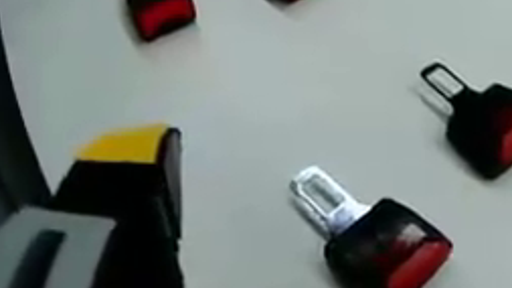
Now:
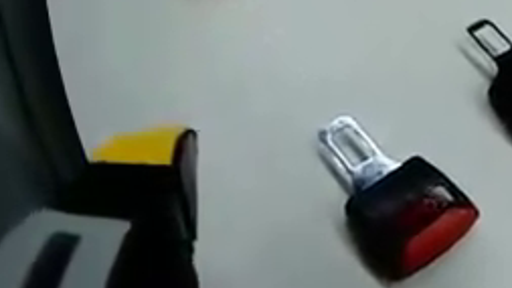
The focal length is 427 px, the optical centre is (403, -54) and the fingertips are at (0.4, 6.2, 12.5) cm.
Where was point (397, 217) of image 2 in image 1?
[374, 257]
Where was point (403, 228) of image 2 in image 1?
[382, 266]
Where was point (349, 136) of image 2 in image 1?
[318, 186]
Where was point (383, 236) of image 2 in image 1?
[364, 275]
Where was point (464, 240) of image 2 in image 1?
[440, 273]
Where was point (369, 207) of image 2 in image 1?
[347, 250]
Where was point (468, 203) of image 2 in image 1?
[441, 237]
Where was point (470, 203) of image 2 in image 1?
[443, 237]
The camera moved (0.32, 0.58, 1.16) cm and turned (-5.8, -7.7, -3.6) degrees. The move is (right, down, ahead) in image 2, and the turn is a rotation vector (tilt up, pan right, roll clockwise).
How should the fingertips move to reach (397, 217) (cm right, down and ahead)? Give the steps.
Match in image 1: (374, 257)
Lens distortion: too large to triangulate
Depth by eye ≈ 15.8 cm
Right of the camera ≈ -0.3 cm
Down from the camera ≈ 11.7 cm
Offset = (right, down, depth) - fingertips = (-0.3, 11.7, 15.8) - (0.4, 6.2, 12.5) = (-0.7, 5.5, 3.3) cm
Between the fingers? no
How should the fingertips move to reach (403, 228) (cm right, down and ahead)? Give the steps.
Match in image 1: (382, 266)
Lens distortion: too large to triangulate
Depth by eye ≈ 15.4 cm
Right of the camera ≈ 0.0 cm
Down from the camera ≈ 12.0 cm
Offset = (right, down, depth) - fingertips = (0.0, 12.0, 15.4) - (0.4, 6.2, 12.5) = (-0.4, 5.8, 2.9) cm
Between the fingers? no
